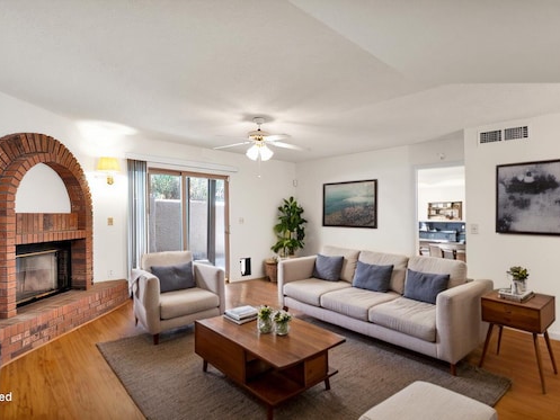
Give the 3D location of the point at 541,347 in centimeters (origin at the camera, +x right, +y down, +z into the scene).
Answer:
(270, 142, 344)

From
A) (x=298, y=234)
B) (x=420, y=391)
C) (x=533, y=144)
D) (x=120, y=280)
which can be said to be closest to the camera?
(x=420, y=391)

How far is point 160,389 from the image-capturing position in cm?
252

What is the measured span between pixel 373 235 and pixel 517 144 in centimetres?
262

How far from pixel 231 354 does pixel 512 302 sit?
7.61 ft

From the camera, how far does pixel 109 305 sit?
4301 millimetres

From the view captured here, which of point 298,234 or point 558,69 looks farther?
point 298,234

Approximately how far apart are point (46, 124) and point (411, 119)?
4.31m

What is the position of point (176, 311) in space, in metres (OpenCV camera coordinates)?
(-1.12, 1.09, 3.43)

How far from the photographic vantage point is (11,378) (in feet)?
8.52

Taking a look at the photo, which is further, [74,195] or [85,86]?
[74,195]

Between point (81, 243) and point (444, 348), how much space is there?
171 inches

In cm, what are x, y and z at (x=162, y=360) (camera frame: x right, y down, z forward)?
(-110, 141, 298)

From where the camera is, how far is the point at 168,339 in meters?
3.49

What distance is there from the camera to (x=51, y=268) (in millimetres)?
3984

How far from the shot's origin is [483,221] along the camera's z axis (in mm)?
4178

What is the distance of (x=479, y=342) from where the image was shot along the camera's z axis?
3.10 metres

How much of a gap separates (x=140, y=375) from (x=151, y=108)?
8.66 feet

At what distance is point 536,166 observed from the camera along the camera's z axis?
12.4 feet

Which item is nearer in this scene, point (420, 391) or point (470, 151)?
point (420, 391)

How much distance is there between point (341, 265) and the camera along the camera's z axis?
444 cm

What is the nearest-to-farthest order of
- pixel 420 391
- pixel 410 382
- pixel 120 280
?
1. pixel 420 391
2. pixel 410 382
3. pixel 120 280

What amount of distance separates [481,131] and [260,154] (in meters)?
2.83
